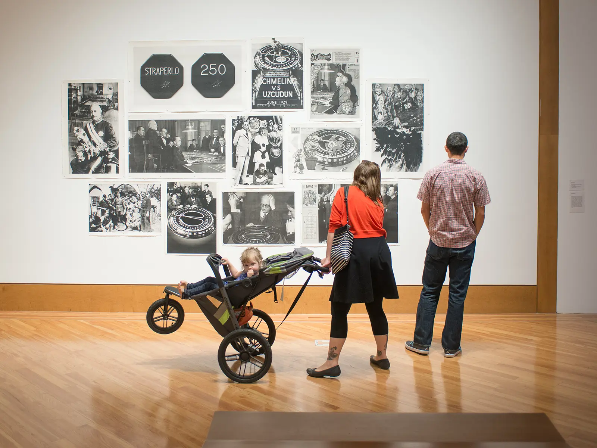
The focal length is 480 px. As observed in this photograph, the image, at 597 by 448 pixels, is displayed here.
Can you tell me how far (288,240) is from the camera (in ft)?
18.2

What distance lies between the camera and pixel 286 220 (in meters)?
5.53

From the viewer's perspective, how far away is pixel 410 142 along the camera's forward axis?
5.49 m

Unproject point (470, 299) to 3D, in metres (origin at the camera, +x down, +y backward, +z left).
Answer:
(0.86, -5.55, -1.97)

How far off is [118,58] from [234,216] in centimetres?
226

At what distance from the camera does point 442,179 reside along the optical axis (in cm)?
404

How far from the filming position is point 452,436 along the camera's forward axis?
8.61 feet

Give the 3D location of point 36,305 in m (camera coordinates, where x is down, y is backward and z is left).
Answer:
(0.96, -5.64, 3.06)

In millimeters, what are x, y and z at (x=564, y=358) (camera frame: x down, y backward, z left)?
(1120, -4020, -2208)

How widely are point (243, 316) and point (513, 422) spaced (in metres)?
1.98

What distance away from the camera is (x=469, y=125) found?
5496mm

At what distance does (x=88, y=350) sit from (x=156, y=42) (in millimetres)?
3429

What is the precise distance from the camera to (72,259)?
565 cm

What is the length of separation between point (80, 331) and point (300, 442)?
3.21 m

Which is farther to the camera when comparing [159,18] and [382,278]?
[159,18]

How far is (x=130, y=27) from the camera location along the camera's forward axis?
554 centimetres

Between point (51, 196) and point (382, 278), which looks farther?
point (51, 196)

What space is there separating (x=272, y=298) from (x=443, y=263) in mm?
2218

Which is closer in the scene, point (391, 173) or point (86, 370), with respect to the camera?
point (86, 370)

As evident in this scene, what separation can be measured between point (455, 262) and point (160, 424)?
2.61 m

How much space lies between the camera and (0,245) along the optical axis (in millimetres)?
5691
